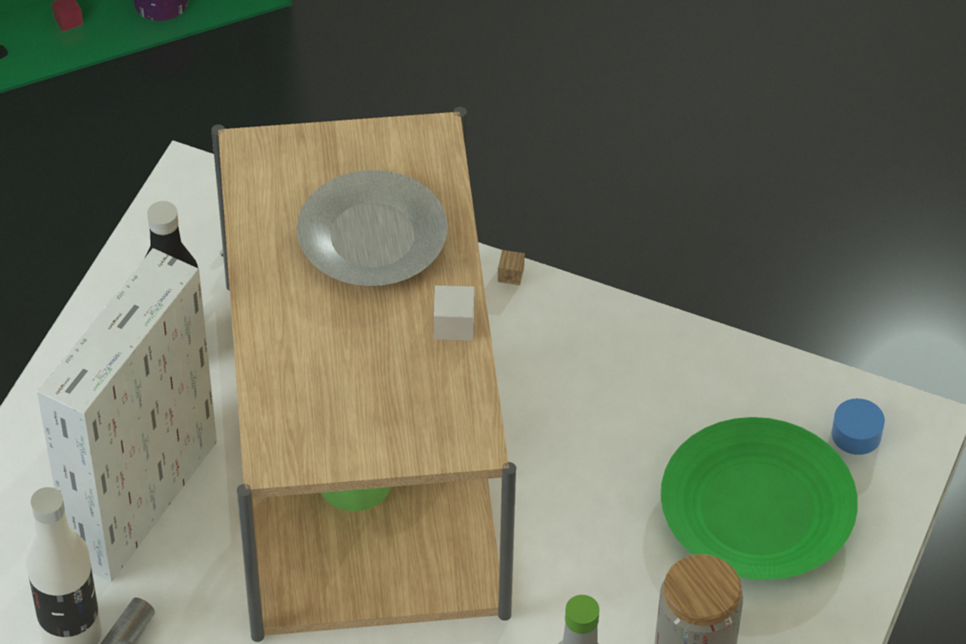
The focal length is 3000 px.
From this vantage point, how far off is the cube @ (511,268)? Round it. about 3.2 m
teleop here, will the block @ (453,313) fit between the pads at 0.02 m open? no
